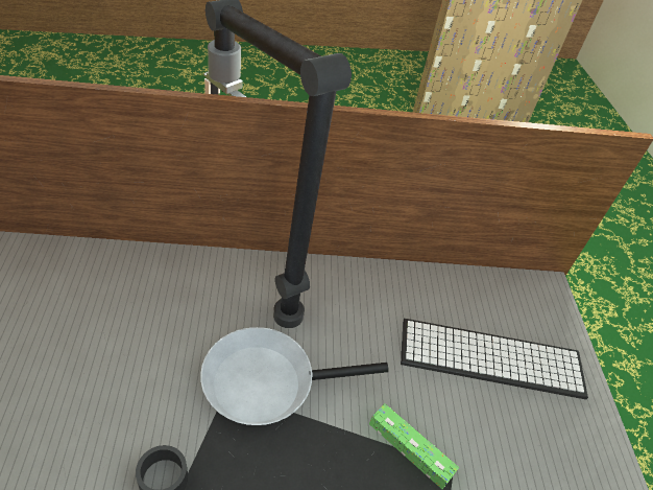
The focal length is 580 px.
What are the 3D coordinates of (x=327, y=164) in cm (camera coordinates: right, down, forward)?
(0.1, -18.7, 134.9)

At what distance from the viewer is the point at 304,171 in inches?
41.38

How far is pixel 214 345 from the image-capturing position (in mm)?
1282

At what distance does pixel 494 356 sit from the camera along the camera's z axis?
138.9 cm

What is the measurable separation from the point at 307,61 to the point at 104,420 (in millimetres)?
822

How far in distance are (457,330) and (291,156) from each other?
1.916 ft

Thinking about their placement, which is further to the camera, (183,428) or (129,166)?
(129,166)

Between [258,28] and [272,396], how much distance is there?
751 mm

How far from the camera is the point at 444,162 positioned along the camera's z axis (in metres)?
1.351

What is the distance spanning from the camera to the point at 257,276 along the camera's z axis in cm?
149.2

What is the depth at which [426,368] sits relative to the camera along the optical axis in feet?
4.445

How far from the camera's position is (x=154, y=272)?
146.1 cm

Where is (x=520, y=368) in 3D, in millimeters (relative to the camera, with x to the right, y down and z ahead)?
(454, 289, 1376)

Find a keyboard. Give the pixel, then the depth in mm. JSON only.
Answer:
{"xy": [492, 358], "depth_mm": 1384}

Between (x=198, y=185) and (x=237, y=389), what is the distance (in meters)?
0.489

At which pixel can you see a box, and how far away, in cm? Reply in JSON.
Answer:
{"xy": [413, 446], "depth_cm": 118.6}

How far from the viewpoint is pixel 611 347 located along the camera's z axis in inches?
103.99

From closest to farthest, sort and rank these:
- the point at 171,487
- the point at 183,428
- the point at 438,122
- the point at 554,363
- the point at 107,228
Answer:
the point at 171,487 < the point at 183,428 < the point at 438,122 < the point at 554,363 < the point at 107,228

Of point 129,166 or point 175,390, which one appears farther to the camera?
point 129,166

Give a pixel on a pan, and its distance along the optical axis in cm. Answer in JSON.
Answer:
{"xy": [264, 375], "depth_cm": 129.2}
